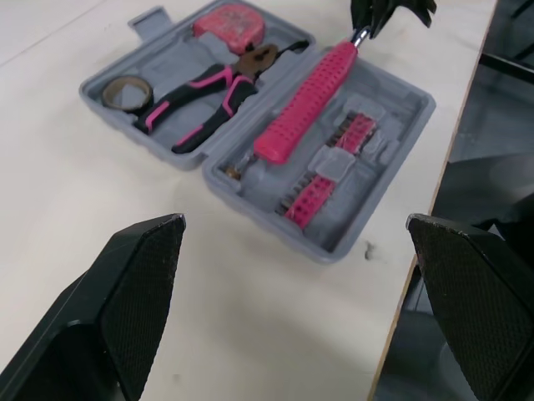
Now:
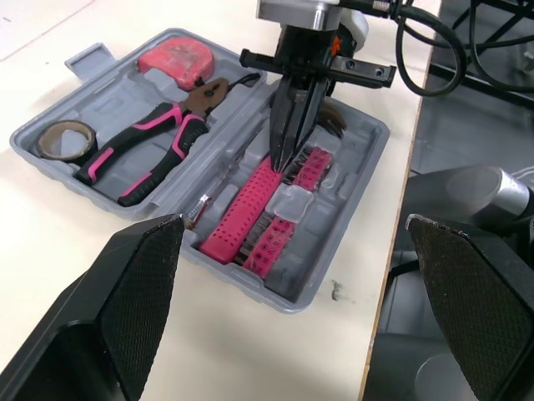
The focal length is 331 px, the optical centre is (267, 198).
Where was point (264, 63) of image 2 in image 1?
moved
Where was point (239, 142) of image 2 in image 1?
[286, 104]
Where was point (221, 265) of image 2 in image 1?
[263, 213]
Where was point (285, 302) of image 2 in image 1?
[322, 251]
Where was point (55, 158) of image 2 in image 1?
[117, 108]
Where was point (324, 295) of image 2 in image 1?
[358, 254]
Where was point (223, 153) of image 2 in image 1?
[269, 113]
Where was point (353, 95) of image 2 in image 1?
[400, 68]
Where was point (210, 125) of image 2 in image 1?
[258, 88]
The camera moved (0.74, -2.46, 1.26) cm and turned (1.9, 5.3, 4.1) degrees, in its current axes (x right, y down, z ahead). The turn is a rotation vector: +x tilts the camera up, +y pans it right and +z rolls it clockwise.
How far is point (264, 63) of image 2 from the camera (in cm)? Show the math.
Same point in image 1: it moved, so can't triangulate
Depth ≈ 25.2 cm
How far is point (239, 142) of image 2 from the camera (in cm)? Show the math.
Same point in image 1: (286, 104)
Lens distortion: small
Corrected for the turn = (286, 104) rotated by (-1.9, -5.3, -4.1) degrees = (249, 116)
Shift in y = 116 − 142 = -26 px
Pixels from centre = 116 − 198 = -82 px
Depth = (focal length × move down − pixels from centre × move ahead) / shift = (331 × (-2.46) − (-82) × 1.26) / (-26) = (-814.26 − (-103.32)) / (-26) = -710.94 / (-26) = 27.3 cm
